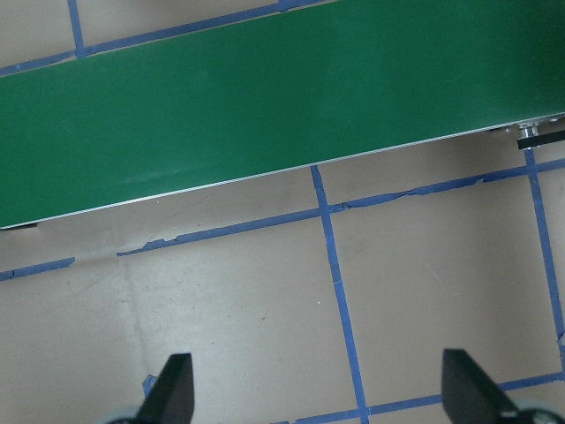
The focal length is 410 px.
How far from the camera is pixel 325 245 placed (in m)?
0.479

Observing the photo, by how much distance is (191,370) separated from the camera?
0.144m

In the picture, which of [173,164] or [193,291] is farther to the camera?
[193,291]

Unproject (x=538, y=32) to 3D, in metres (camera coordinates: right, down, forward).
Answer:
(0.242, -0.172, 0.389)

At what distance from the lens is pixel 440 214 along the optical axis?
473mm

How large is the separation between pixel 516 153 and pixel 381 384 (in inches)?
12.24

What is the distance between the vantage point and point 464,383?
127 millimetres

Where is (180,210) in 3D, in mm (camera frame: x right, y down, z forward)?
(-125, -1, 485)

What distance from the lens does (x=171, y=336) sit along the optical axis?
19.31 inches

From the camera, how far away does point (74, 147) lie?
41.1 centimetres

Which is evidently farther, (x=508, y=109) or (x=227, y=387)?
(x=227, y=387)

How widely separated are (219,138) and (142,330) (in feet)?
0.842

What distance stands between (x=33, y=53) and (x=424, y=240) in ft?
1.686

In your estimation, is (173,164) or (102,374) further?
(102,374)

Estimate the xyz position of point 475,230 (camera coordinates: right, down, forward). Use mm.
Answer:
(219, 23, 472)

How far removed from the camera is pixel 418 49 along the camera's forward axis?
0.394 metres

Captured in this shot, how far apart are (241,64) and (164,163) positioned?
0.124 m

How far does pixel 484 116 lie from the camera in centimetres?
39.0

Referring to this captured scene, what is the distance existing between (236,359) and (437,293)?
25.0cm

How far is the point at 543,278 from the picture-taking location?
471mm

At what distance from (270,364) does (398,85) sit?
34.3 centimetres
